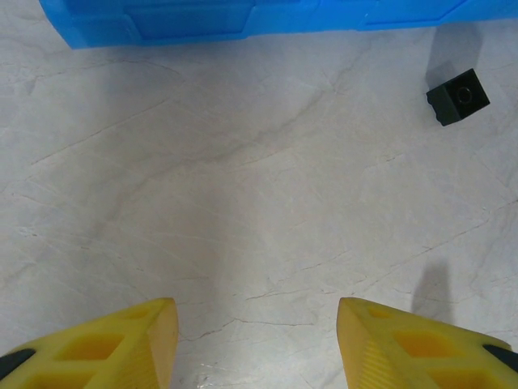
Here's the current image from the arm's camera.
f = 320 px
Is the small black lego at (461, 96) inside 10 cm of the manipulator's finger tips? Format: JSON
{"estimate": false}
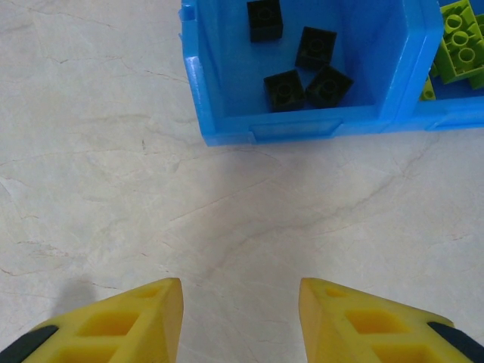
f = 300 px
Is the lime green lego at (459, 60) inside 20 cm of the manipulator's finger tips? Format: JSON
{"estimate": false}
